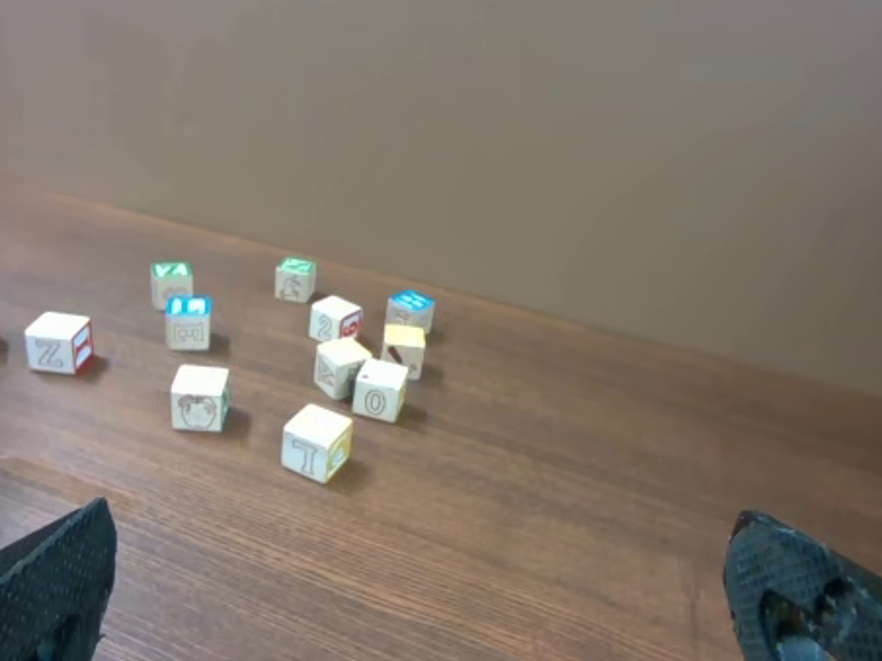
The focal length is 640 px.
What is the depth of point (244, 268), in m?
0.616
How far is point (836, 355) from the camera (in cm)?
56.8
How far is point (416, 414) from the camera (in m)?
0.442
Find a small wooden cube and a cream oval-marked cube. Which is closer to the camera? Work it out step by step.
Small wooden cube: at (317, 449), depth ≈ 35.7 cm
Cream oval-marked cube: at (381, 377), depth ≈ 42.3 cm
Comparison: 35.7 < 42.3
Closer: small wooden cube
